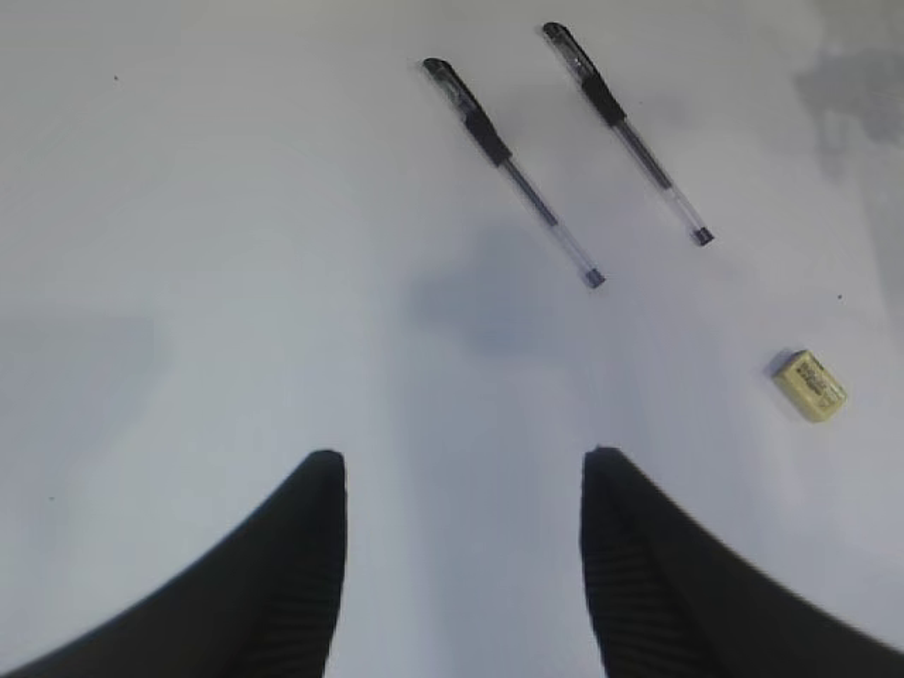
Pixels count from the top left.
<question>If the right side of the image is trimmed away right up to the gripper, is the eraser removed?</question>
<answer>yes</answer>
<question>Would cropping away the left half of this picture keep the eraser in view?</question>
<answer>yes</answer>
